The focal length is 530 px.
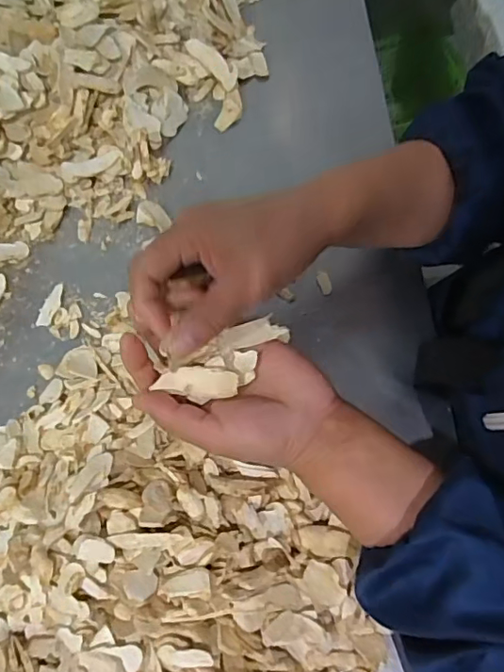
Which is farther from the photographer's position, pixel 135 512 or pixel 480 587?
pixel 135 512

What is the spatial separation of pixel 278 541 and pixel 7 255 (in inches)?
13.75

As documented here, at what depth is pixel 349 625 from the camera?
13.82 inches

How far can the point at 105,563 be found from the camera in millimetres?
338

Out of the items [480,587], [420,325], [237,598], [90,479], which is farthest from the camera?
[420,325]

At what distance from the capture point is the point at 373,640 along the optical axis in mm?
349

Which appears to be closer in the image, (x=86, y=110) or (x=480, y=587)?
(x=480, y=587)

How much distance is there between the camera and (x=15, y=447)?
0.40 metres

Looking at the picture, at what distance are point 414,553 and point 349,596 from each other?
0.253 ft

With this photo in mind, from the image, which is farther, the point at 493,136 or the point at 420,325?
the point at 420,325

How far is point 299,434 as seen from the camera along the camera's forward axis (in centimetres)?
34.6

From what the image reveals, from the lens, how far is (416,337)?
0.44m

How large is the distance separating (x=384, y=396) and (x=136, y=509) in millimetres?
208

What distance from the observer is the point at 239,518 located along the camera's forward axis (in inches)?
14.52

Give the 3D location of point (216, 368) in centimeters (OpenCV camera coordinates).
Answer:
(-2.6, 2.3, 36.3)

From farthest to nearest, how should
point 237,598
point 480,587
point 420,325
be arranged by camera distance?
point 420,325 → point 237,598 → point 480,587

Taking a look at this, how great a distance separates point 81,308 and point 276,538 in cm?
25.0

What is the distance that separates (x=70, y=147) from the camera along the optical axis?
1.668 feet

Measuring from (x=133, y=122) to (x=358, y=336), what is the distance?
0.29 meters

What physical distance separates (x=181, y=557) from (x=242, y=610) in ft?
0.17

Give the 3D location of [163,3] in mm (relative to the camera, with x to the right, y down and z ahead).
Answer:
(-90, -331, 531)

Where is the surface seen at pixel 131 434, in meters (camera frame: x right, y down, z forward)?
(-0.093, 0.076, 0.397)

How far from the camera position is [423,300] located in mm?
452
